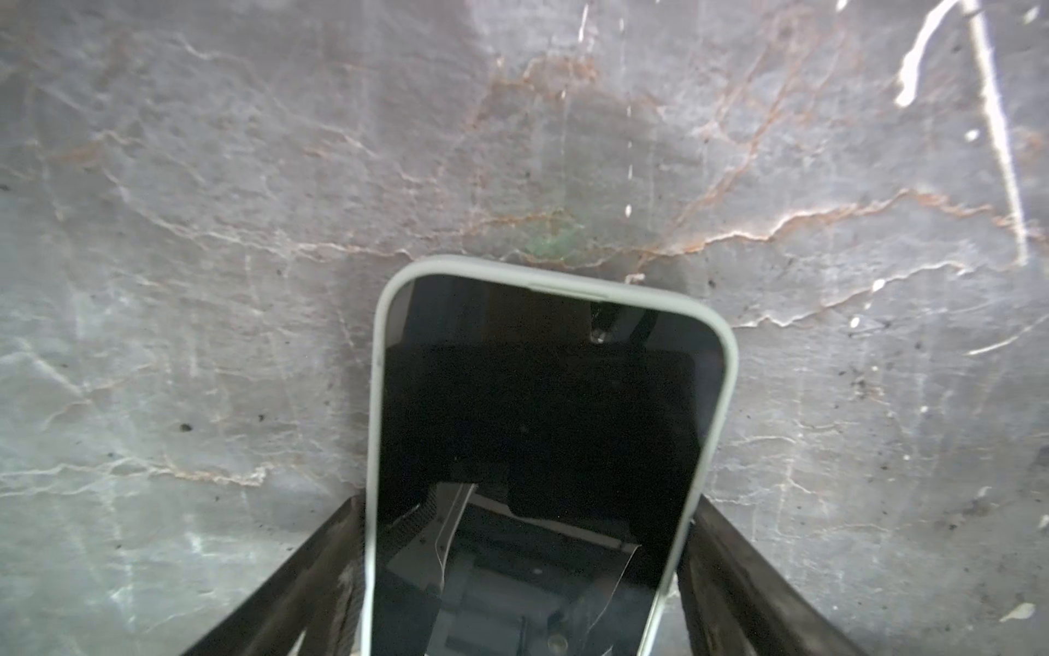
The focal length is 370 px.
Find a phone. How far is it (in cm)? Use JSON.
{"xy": [500, 429], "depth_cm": 8.1}
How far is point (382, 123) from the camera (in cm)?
7.2
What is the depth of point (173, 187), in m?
0.07
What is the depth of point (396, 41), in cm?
6.9
